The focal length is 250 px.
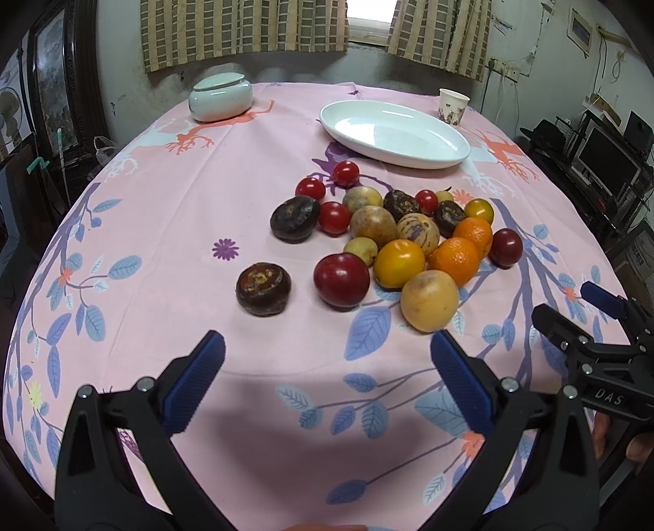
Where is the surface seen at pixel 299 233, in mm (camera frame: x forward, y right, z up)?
(217, -24, 22)

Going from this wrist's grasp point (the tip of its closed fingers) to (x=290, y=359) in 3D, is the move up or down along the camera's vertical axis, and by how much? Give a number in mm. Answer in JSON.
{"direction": "down", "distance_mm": 33}

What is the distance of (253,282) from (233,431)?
0.343 feet

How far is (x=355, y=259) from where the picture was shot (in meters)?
0.178

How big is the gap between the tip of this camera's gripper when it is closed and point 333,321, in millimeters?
53

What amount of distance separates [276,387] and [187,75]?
131.3 cm

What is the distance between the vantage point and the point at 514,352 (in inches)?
6.48

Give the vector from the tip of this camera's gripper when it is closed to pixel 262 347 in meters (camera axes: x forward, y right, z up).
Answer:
(0.033, -0.045, -0.027)

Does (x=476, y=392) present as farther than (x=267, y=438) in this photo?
No

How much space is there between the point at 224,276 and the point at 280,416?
12.1 centimetres

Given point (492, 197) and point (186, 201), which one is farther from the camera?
point (492, 197)

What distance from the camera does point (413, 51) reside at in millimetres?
721

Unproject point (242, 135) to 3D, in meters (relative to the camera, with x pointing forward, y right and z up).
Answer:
(0.355, -0.136, 0.201)

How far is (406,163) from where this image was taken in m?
0.298

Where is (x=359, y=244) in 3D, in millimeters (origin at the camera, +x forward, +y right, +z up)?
(202, 27, 12)

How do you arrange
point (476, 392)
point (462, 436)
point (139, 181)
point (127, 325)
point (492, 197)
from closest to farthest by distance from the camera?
1. point (476, 392)
2. point (462, 436)
3. point (127, 325)
4. point (139, 181)
5. point (492, 197)

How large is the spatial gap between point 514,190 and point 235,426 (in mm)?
478

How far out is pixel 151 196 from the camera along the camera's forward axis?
0.254m

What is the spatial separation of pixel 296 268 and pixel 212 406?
0.128 meters

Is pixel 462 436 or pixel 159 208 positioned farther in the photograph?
pixel 159 208

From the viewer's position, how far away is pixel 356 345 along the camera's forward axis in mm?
170

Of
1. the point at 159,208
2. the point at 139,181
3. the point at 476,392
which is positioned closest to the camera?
the point at 476,392

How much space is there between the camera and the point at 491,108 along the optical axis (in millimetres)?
929

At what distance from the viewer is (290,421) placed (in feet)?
0.433

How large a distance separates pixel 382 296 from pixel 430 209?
12.0 cm

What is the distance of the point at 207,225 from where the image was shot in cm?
23.3

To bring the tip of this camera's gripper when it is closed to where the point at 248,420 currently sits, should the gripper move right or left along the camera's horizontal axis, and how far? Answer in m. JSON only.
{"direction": "left", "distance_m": 0.049}
